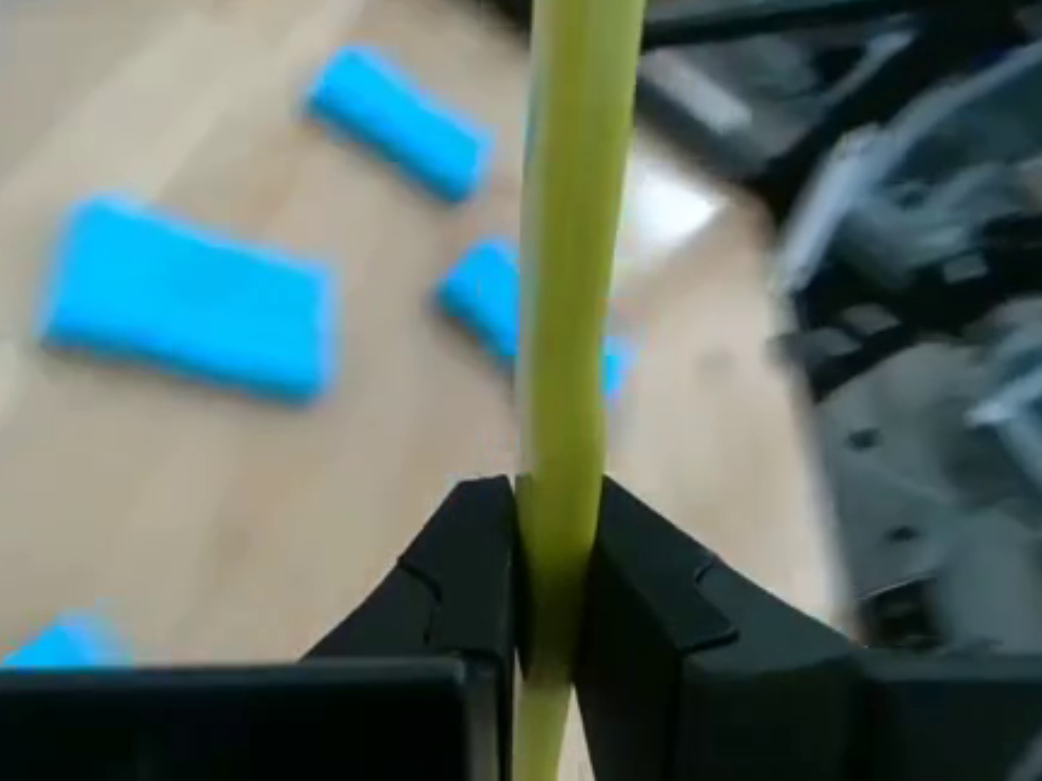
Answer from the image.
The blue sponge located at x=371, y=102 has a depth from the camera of 44 cm.
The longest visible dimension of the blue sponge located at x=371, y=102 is 11 cm.
